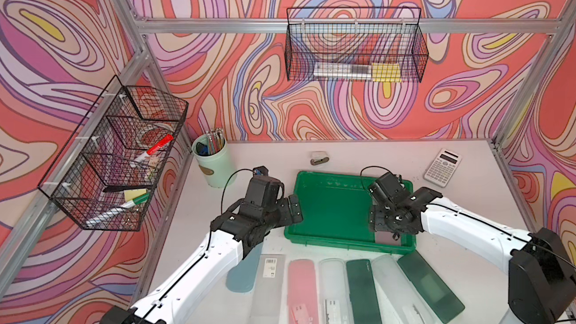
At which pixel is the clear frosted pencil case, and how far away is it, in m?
(264, 318), 0.835 m
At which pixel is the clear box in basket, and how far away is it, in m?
(361, 71), 0.838 m
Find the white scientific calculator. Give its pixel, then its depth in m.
(440, 171), 1.122 m
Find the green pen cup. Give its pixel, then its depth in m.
(212, 154), 0.997 m
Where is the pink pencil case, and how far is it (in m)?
(303, 274), 0.906 m
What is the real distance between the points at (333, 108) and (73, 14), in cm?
74.2
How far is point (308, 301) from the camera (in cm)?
84.4
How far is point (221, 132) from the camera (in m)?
1.00
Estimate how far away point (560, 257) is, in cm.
47.9
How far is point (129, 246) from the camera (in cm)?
90.2
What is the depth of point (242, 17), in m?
0.92
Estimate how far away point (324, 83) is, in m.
1.09
